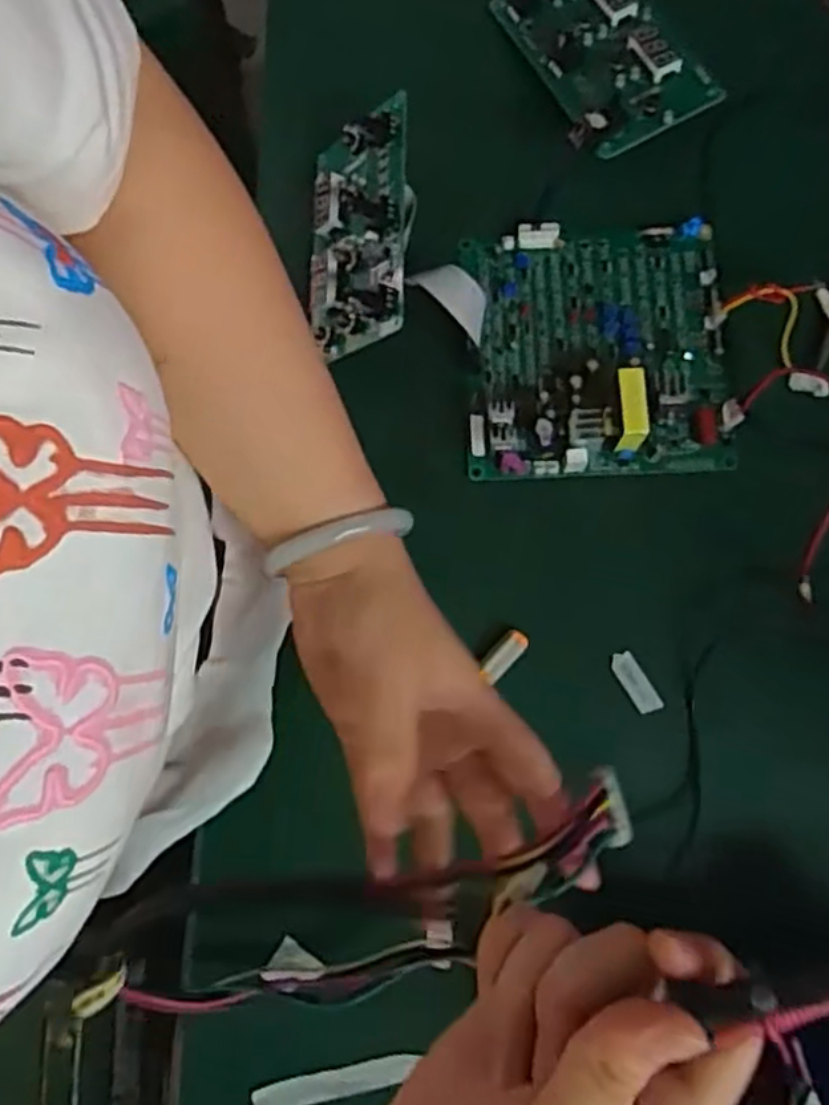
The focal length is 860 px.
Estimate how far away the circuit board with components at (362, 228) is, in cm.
57.7
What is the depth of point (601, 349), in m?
0.550
